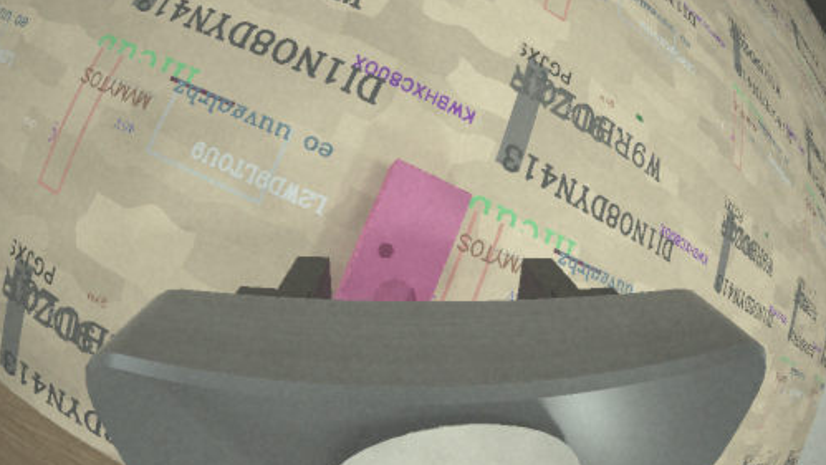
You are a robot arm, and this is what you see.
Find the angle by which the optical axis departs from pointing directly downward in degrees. 14
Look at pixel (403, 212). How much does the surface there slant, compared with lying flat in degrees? 0
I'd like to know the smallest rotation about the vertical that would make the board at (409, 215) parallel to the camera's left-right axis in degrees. 67
